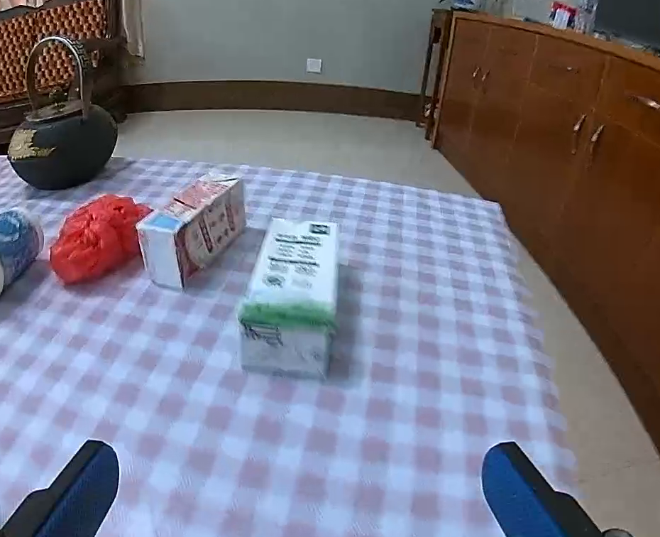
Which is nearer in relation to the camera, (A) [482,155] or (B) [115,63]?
(A) [482,155]

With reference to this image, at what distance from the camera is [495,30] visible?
149.3 cm

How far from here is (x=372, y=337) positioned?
0.941ft

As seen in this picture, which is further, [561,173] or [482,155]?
[482,155]

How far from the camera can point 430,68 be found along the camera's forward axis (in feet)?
7.55

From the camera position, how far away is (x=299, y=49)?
2332 mm

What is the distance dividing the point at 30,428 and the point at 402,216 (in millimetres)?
378

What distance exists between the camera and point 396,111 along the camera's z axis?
260.0 cm

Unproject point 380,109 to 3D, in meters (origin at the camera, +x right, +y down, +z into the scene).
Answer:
(0.323, -0.990, 2.585)

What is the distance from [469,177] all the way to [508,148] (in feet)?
1.16

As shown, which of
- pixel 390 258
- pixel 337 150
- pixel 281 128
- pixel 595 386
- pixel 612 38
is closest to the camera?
pixel 390 258

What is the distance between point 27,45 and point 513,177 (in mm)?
2640

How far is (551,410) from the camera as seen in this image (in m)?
0.24

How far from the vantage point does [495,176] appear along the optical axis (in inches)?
62.76

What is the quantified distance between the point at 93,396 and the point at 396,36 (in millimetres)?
2609

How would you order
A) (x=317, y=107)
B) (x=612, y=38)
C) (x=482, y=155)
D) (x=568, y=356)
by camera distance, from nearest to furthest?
(x=568, y=356) < (x=612, y=38) < (x=482, y=155) < (x=317, y=107)

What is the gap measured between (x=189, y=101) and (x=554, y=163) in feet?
6.81

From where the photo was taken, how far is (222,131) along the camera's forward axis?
83.22 inches

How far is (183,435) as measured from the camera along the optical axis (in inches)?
8.20

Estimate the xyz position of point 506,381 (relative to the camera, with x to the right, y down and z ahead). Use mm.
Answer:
(117, 71, 264)

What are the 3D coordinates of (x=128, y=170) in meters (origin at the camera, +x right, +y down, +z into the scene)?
(-0.252, -0.130, 0.505)

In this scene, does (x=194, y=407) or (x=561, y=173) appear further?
(x=561, y=173)

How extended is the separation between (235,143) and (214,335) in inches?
72.17
